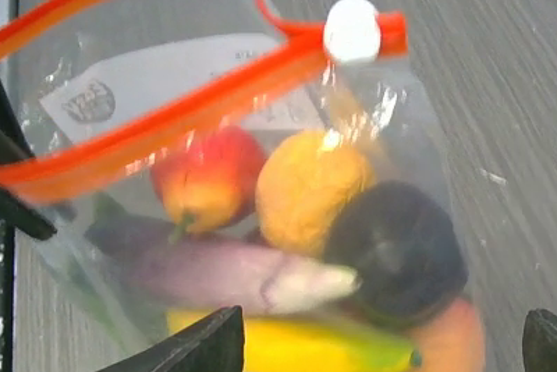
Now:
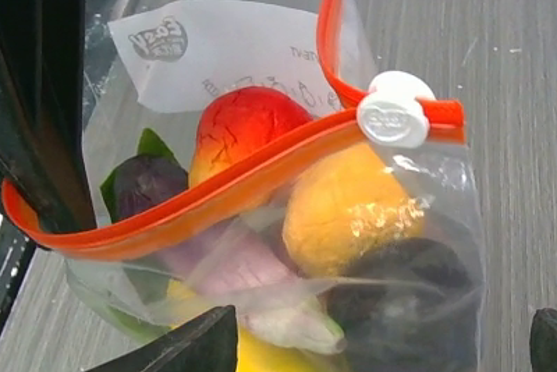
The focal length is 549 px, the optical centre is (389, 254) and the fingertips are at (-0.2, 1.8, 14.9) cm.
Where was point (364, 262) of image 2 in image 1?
[345, 222]
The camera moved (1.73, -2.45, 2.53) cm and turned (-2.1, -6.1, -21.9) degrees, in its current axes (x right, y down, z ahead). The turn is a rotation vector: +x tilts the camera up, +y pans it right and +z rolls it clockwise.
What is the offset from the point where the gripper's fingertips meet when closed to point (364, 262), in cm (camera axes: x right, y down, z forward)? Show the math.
In image 1: (345, 222)
Lens distortion: small
Corrected for the turn = (345, 222) rotated by (2.1, 6.1, 21.9) degrees = (421, 199)
Disparity in y = 199 − 262 = -63 px
Pixels from centre = 199 − 254 = -55 px
Depth = (focal length × move down − pixels from centre × move ahead) / disparity = (549 × (-2.45) − (-55) × 2.53) / (-63) = (-1345.05 − (-139.15)) / (-63) = -1205.9 / (-63) = 19.1 cm
Right of the camera = (x − centre x) × depth / focal length = (364 − 389) × 19.1 / 549 = -0.9 cm
Down from the camera = (y − centre y) × depth / focal length = (262 − 254) × 19.1 / 549 = 0.3 cm
Offset = (right, down, depth) − fingertips = (-0.9, 0.3, 19.1) − (-0.2, 1.8, 14.9) = (-0.7, -1.5, 4.2) cm
Would closing now pinch that exact spot? no
